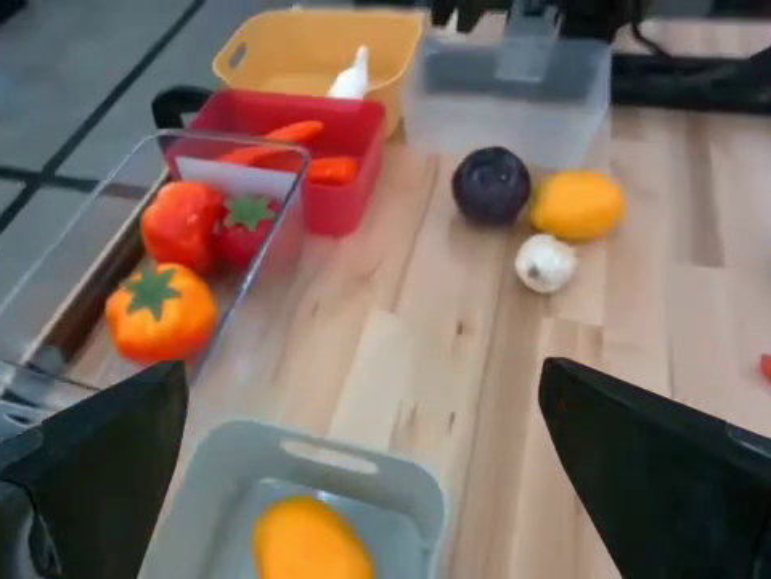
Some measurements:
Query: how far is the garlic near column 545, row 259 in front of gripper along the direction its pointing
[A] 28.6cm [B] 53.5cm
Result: A
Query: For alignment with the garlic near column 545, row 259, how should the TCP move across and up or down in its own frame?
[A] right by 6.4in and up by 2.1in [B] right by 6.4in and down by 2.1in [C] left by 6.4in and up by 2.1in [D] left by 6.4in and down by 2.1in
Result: B
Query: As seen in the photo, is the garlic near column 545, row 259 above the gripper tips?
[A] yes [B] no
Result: A
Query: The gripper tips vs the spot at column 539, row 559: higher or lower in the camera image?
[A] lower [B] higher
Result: B
